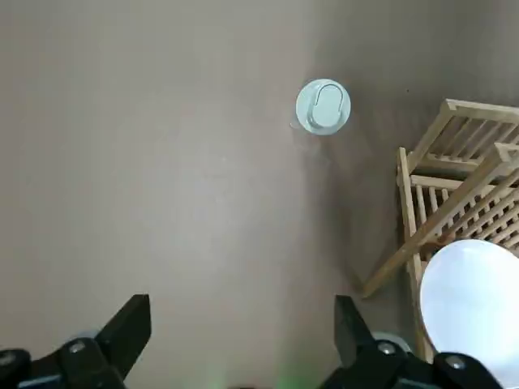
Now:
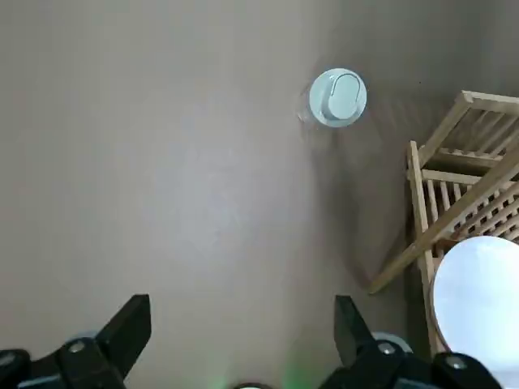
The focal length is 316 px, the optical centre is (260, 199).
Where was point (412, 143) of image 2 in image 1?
[401, 149]
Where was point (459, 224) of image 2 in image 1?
[446, 225]
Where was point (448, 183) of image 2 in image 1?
[436, 188]
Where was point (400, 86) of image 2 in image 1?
[388, 94]
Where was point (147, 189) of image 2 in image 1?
[144, 195]
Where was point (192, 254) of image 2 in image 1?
[188, 259]
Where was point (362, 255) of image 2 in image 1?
[354, 259]
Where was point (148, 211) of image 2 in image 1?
[145, 216]
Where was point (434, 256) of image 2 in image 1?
[422, 259]
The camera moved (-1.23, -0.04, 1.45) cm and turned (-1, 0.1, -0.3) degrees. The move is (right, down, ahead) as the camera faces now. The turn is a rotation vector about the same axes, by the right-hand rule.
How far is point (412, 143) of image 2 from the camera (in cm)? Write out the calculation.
Match in image 1: (401, 149)
Lens distortion: small
Without the rotation = (401, 149) rotated by (1, -0.1, 0.3) degrees = (401, 144)
Disparity in x = 401 - 412 = -11 px
Pixels from centre = 401 - 260 = 141 px
Depth = (focal length * move right - pixels from centre * move ahead) / disparity = (316 * (-1.23) - 141 * 1.45) / (-11) = (-388.68 - 204.45) / (-11) = -593.13 / (-11) = 53.9 cm
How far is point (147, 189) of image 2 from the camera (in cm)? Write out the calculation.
Match in image 1: (144, 195)
Lens distortion: small
Without the rotation = (144, 195) rotated by (1, -0.1, 0.3) degrees = (143, 189)
Disparity in x = 143 - 147 = -4 px, too small to triangulate
Depth ~ 59.5 cm
